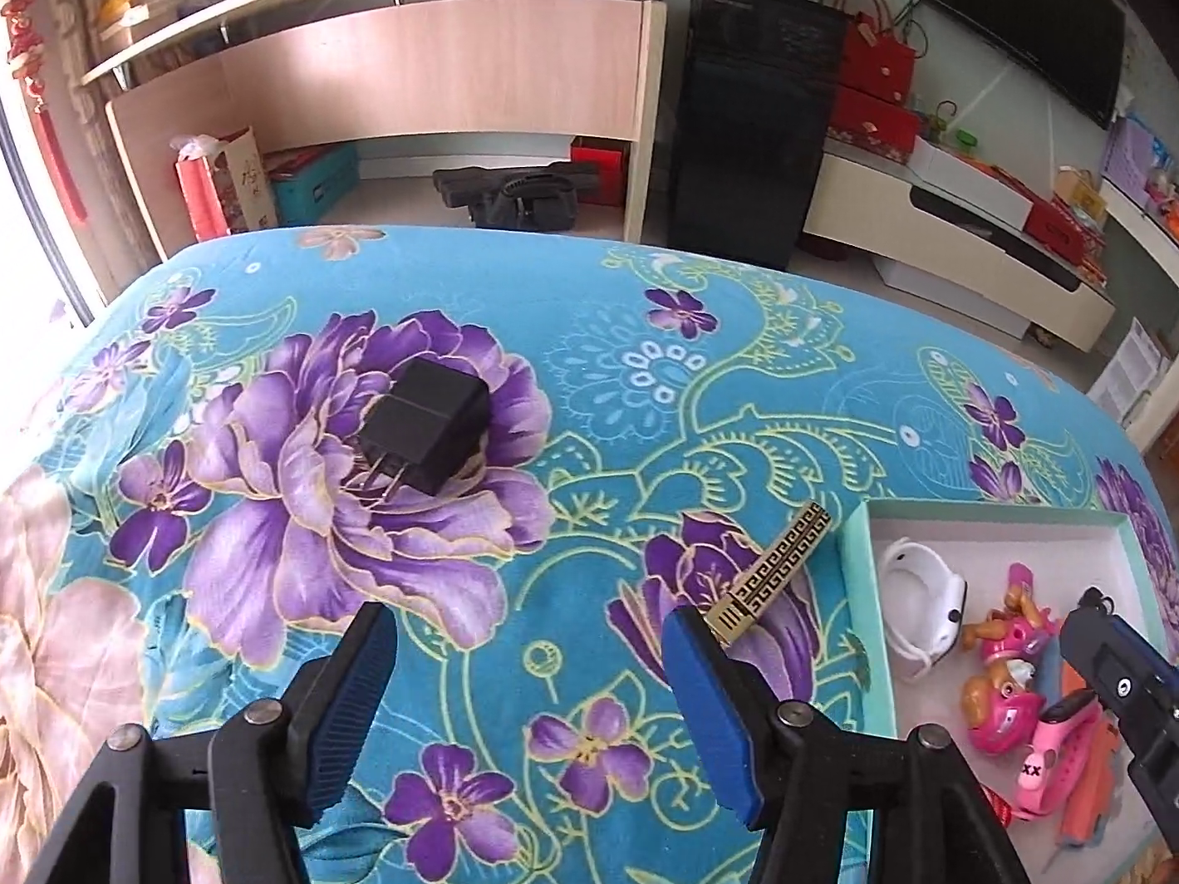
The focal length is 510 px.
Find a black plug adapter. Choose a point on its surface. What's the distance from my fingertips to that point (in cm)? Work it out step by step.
Where the fingertips would meet: pixel (523, 609), depth ≈ 13.1 cm
Black plug adapter: pixel (424, 428), depth ≈ 21.0 cm
Forward = object depth - fingertip depth = 21.0 - 13.1 = 7.9 cm
Right of the fingertips ≈ -4.2 cm
Down from the fingertips ≈ -5.5 cm
Distance = √(forward² + right² + down²) = √(7.9² + (-4.2)² + (-5.5)²) = 10.5 cm
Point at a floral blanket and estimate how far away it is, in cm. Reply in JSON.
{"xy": [189, 533], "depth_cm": 20.5}
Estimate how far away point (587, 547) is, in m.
0.204
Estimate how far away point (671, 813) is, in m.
0.141
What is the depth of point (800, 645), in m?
0.177
